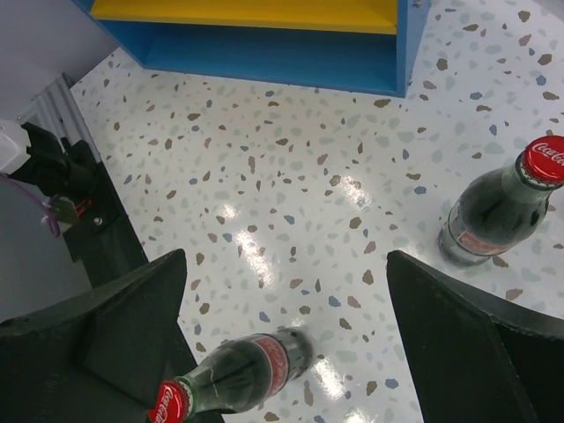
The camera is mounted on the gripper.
Where along the depth axis is the surface at (411, 315), counting from the camera? Round it.
Answer: I'd say 12cm.
Where along the depth axis is the surface at (285, 124), counting from the camera? Round it.
Answer: I'd say 56cm.
Where along the depth axis is the surface at (63, 106), counting from the camera? Round it.
Answer: I'd say 73cm.
Where along the depth axis is the surface at (83, 71), counting from the camera? Round it.
Answer: I'd say 77cm.
Where along the depth axis is the surface at (541, 196), counting from the camera? Round it.
Answer: I'd say 20cm.
Where along the depth axis is the surface at (340, 18), counting from the camera? Round it.
Answer: I'd say 41cm.
What's the camera depth reading for the surface at (240, 356)? Round it.
Answer: Close to 29cm.
How long would a straight line from the surface at (411, 315) to the surface at (541, 196) be? Round it.
Answer: Close to 14cm.
